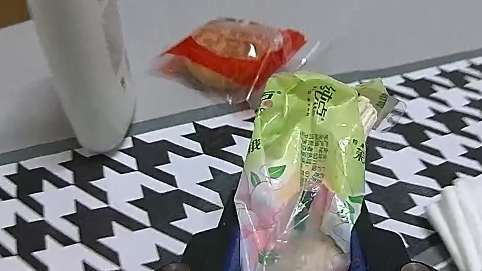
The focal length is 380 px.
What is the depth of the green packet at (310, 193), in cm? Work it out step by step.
True span ~ 3.5 cm
Edge pixels: (241, 177), (361, 205)
Apparent span = sqrt((361 - 241)**2 + (205 - 177)**2) = 123 px
Depth = focal length * true span / apparent span = 380 * 3.5 / 123 = 10.8 cm
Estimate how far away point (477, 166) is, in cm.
21.4
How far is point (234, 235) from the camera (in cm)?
9.6
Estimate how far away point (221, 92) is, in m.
0.237
